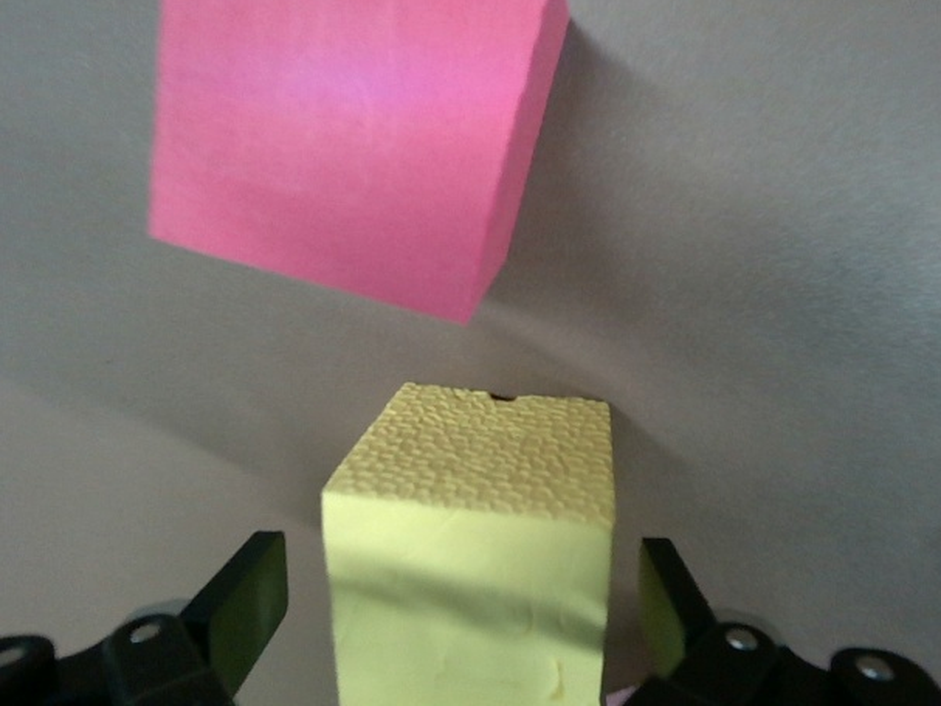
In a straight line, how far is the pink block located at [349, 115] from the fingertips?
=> 5 in
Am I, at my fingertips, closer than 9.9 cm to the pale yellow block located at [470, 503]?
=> yes
